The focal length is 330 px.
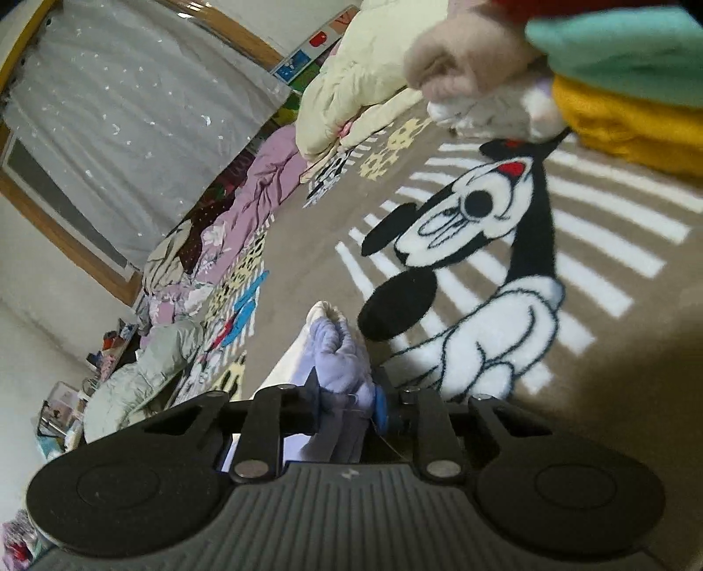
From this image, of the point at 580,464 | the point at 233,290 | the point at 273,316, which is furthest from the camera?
the point at 233,290

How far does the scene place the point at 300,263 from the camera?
458mm

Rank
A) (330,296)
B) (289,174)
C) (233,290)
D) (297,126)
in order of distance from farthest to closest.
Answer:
(289,174) → (297,126) → (233,290) → (330,296)

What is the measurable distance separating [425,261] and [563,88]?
15.4cm

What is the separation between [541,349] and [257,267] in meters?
0.641

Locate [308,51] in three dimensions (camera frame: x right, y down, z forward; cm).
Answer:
(-17.9, -110.8, 116.5)

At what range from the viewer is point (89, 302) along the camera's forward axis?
1529 mm

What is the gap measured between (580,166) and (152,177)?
1.601 meters

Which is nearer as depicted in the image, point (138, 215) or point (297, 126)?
point (297, 126)

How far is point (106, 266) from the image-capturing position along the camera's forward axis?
1.518 meters

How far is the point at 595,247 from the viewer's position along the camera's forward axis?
0.124m

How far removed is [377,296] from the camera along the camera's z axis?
0.819 feet

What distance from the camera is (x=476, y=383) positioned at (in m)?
0.140

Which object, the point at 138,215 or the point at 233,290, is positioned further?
the point at 138,215

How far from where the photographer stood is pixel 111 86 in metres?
1.007

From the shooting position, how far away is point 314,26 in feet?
3.683

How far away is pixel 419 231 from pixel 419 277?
53 mm

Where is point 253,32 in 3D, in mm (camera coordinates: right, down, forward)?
(-434, -1217, 1092)

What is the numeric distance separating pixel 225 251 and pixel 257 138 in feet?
2.048

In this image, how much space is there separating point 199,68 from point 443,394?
1.531 m

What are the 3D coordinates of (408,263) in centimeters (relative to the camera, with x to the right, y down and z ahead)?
(4.6, -2.5, 24.4)

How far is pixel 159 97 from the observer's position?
110.0 cm

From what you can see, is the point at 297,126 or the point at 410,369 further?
the point at 297,126
